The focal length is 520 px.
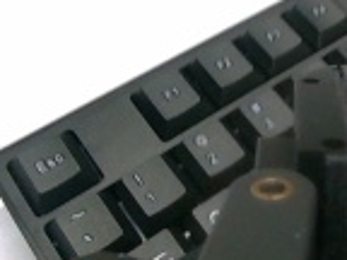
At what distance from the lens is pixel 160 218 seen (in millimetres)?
138

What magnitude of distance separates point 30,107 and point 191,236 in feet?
0.250

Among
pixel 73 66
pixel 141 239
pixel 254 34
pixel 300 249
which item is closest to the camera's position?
pixel 300 249

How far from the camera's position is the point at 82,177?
0.147 metres

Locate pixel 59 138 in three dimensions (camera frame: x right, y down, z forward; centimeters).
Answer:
(-2.9, 0.3, 15.2)

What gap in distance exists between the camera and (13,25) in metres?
0.204

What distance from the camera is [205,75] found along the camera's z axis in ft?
0.522

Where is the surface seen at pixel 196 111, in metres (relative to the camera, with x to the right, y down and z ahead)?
(0.007, -0.005, 0.154)

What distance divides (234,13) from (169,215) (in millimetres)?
92

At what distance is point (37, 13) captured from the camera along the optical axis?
8.12 inches

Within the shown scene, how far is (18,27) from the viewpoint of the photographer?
203 mm

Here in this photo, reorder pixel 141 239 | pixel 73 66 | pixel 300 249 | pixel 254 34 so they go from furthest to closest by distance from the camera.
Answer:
pixel 73 66, pixel 254 34, pixel 141 239, pixel 300 249

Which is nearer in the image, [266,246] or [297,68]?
[266,246]

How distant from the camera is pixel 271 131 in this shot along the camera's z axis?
14.5 centimetres

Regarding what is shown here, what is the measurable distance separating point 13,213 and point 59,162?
0.67 inches

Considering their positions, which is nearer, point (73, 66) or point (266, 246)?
point (266, 246)

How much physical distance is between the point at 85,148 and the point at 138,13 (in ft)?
0.224

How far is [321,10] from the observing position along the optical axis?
6.56 inches

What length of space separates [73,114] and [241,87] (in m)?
0.048

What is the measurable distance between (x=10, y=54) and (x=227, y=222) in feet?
0.474

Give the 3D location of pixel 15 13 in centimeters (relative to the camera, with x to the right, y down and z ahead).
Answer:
(-5.4, -4.1, 20.7)

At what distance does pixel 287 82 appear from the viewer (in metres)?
0.157

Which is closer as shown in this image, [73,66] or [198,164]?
[198,164]
